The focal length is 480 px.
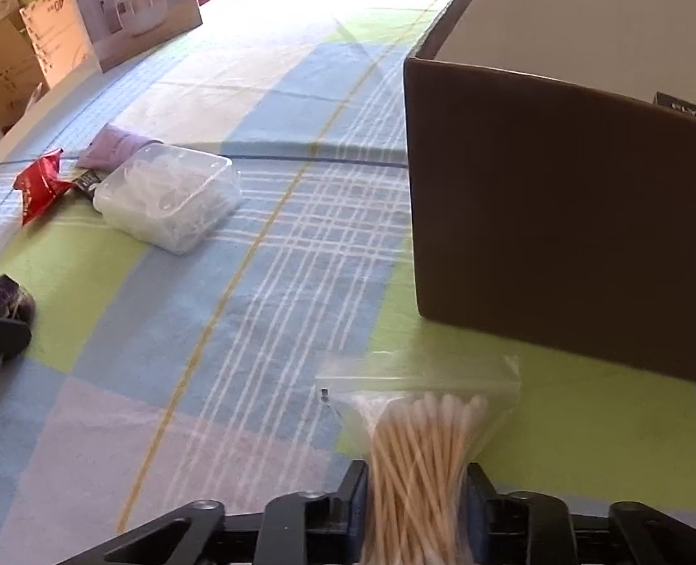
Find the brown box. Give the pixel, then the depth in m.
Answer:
(643,247), 0.131 m

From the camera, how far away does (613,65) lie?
297mm

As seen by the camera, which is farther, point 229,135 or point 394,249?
point 229,135

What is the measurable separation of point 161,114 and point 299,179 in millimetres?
181

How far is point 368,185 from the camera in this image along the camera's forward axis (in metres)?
0.28

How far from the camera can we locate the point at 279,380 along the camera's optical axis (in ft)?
0.66

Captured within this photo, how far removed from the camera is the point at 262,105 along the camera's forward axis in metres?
0.35

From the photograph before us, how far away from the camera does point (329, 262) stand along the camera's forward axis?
9.46 inches

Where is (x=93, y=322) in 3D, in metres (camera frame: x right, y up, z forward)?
(-0.140, -0.017, 0.240)

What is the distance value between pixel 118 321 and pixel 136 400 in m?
0.05

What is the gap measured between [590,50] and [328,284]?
0.855 feet

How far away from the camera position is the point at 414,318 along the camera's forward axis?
211 millimetres

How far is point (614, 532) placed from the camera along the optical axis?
0.07 m

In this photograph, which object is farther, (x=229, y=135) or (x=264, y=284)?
(x=229, y=135)

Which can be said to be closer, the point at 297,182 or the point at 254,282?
the point at 254,282

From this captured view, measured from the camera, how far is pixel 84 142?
1.249ft

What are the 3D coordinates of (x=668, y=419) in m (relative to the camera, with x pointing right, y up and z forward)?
(0.130, -0.052, 0.161)

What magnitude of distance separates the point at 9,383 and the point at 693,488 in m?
0.34
